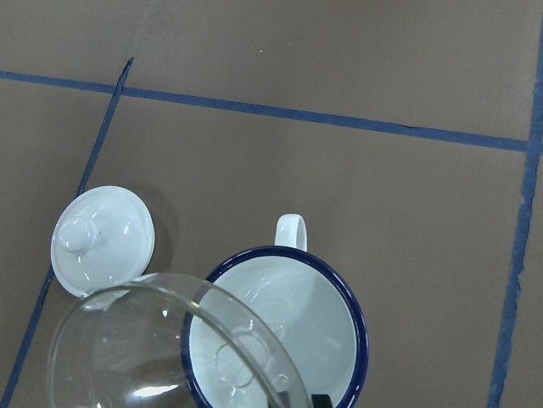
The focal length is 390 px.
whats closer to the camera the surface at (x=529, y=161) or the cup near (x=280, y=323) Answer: The cup near (x=280, y=323).
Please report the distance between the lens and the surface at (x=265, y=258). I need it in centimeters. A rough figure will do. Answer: 24 cm.
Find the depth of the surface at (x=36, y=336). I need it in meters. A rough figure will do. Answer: 0.37 m.
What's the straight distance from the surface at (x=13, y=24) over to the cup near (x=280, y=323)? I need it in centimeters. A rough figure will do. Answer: 51 cm.
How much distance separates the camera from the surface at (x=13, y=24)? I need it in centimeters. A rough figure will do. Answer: 49 cm.
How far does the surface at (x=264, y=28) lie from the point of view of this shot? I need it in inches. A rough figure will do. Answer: 16 in.
